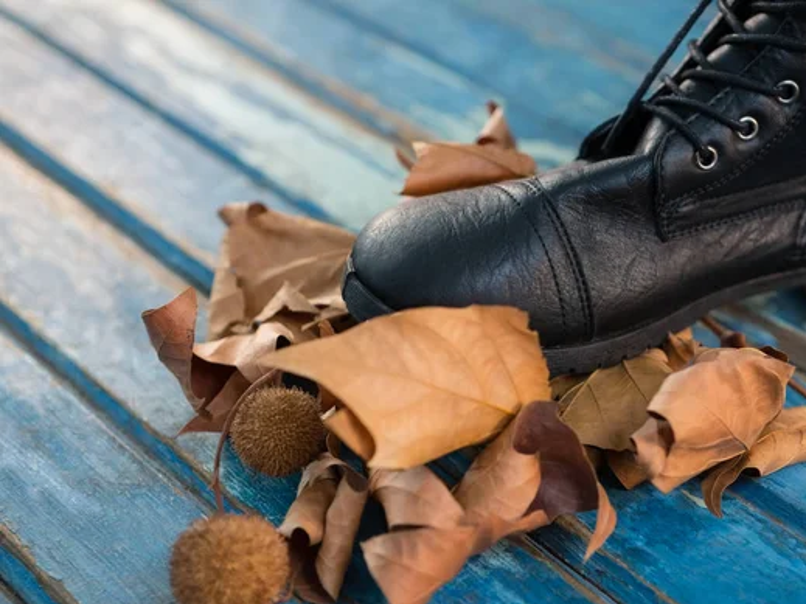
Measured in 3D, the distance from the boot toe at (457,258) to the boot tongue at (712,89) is 11.1cm.
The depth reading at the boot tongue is 54.6cm.
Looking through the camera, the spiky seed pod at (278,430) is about 49.1cm away.
